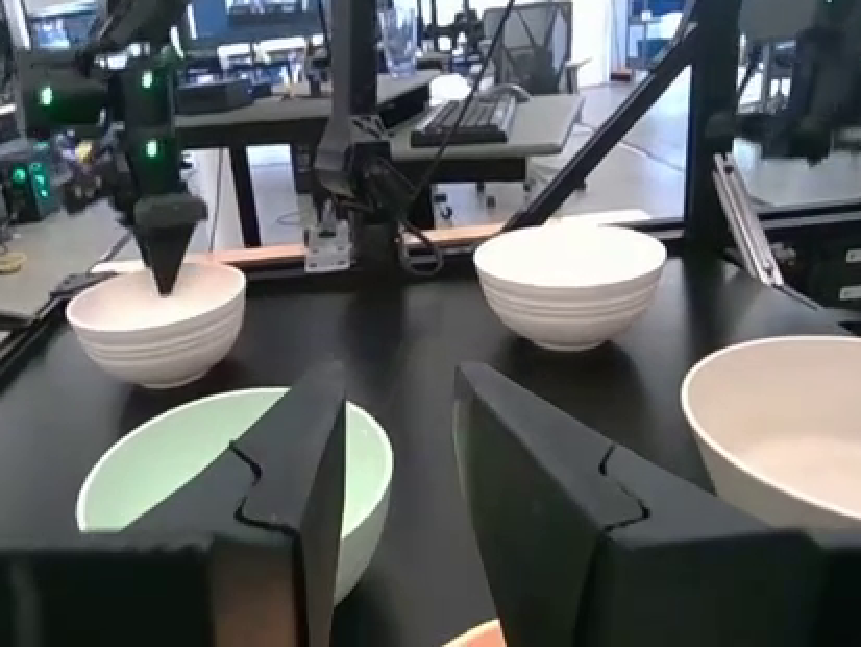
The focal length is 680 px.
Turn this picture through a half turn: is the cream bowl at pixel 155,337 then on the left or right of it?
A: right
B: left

A

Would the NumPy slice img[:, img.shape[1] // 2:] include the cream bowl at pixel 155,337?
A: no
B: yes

A

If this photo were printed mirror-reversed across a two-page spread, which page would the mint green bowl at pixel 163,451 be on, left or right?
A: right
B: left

A

